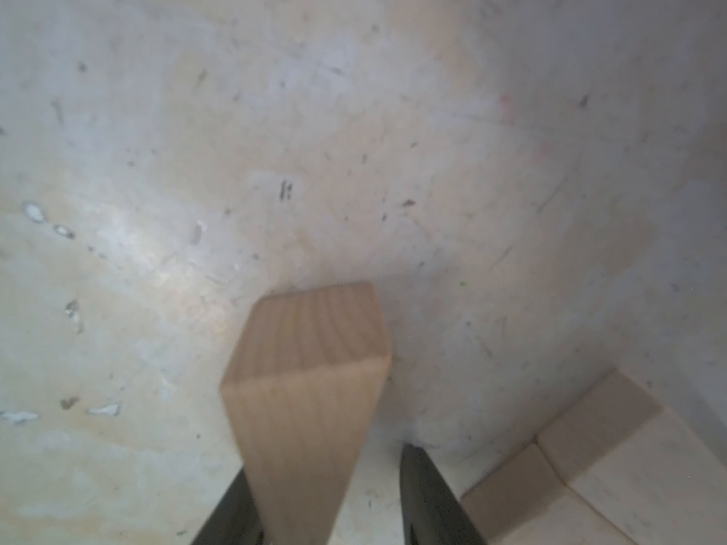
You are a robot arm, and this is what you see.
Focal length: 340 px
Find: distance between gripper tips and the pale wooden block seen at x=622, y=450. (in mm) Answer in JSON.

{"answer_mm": 67}

